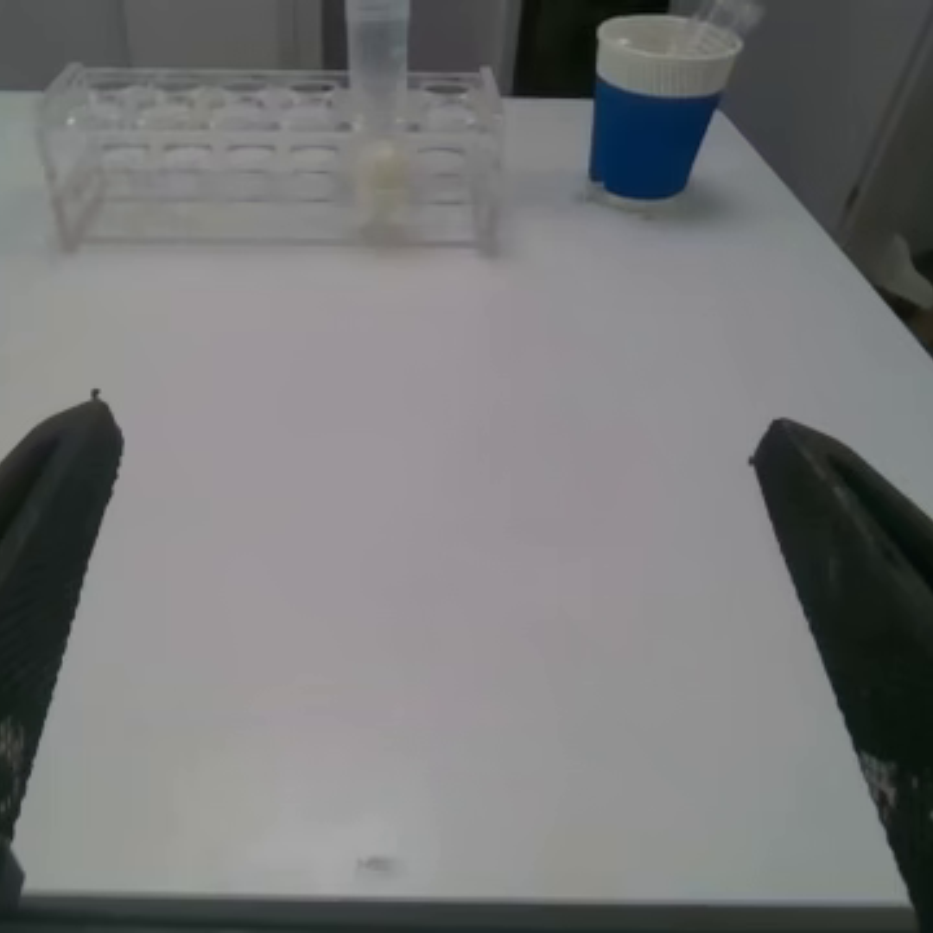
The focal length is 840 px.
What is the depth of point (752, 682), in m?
0.259
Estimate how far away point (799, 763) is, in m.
0.240
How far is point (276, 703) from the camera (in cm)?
25.3
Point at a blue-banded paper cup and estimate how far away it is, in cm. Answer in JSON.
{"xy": [664, 55], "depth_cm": 43.8}
